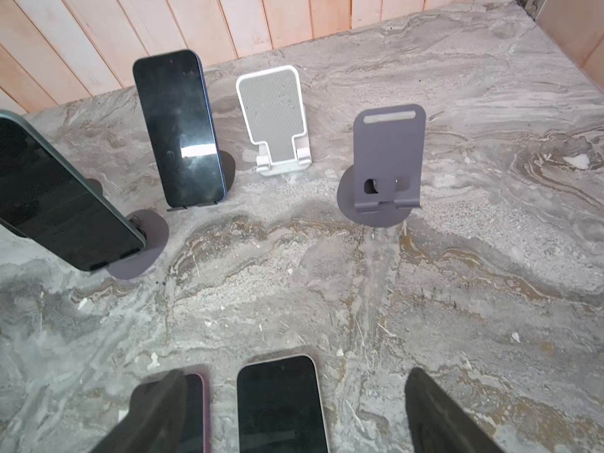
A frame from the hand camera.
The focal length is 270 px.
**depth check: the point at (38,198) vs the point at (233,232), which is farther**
point at (233,232)

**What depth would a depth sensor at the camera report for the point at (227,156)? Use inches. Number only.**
14.5

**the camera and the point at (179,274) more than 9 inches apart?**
Yes.

